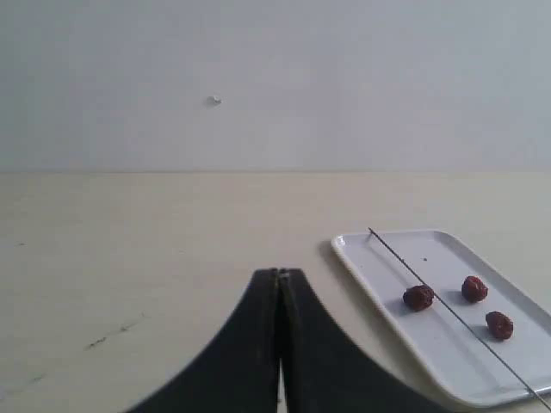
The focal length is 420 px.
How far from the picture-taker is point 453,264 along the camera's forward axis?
547 millimetres

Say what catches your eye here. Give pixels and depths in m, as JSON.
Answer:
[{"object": "tray", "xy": [366, 272], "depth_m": 0.507}]

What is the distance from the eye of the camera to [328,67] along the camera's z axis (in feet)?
2.23

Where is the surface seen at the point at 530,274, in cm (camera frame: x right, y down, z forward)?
(32.9, 11.3, 54.9)

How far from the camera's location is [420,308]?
448mm

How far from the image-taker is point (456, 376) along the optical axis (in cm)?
38.0

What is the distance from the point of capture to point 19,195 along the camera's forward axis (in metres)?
0.57

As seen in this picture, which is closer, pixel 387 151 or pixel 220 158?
pixel 220 158

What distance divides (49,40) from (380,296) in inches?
20.66

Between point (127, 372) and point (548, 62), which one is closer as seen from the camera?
point (127, 372)

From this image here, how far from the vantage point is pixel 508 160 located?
88.9cm

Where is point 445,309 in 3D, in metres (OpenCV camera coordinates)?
(0.186, 0.133, 0.463)

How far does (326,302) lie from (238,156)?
340 millimetres

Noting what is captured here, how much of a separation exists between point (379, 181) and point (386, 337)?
0.40 metres

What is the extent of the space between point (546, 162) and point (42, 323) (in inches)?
38.42

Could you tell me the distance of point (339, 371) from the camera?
6.9 cm

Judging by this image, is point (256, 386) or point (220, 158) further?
point (220, 158)

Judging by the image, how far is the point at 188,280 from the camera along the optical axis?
0.46 metres
